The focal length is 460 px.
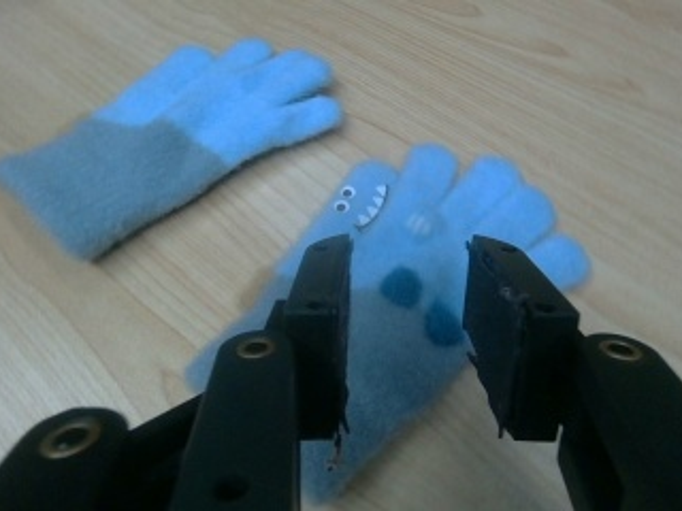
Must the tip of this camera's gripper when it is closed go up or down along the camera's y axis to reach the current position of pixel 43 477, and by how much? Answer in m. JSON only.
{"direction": "down", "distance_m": 0.018}

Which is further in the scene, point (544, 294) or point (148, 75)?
point (148, 75)

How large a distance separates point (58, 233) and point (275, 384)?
5.09 inches

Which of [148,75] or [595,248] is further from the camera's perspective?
[148,75]

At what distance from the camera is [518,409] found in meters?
0.075

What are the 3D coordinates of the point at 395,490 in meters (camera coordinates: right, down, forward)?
(0.016, 0.067, 0.131)

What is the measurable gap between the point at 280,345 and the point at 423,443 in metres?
0.084

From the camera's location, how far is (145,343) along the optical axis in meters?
0.156

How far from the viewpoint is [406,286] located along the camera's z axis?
0.150m

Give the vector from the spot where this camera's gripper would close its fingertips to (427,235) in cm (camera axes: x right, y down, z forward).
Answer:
(1.6, -1.4, 5.1)

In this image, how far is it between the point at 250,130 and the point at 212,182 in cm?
2.6

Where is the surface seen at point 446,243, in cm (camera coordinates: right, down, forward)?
(3.7, -0.4, 16.1)

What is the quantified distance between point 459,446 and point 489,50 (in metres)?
0.183

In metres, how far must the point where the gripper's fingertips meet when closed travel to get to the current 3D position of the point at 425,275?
0.044

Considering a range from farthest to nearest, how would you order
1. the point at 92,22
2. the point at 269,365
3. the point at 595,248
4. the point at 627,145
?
the point at 92,22
the point at 627,145
the point at 595,248
the point at 269,365

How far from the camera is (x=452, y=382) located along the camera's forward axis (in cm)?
14.1

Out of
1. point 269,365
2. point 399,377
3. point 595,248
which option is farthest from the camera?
point 595,248

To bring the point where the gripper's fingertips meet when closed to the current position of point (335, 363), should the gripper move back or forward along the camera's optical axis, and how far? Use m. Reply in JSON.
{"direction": "back", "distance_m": 0.037}

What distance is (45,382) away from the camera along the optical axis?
0.152 meters

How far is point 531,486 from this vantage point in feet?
0.421

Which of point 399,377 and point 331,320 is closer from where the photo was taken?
point 331,320

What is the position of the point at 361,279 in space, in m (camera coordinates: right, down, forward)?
(0.007, 0.008, 0.156)

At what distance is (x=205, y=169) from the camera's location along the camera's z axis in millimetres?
176

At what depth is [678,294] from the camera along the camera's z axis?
0.508 feet

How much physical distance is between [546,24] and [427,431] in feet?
0.685

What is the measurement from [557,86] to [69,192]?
20.6 centimetres

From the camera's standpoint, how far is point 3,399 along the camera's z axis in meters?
0.150
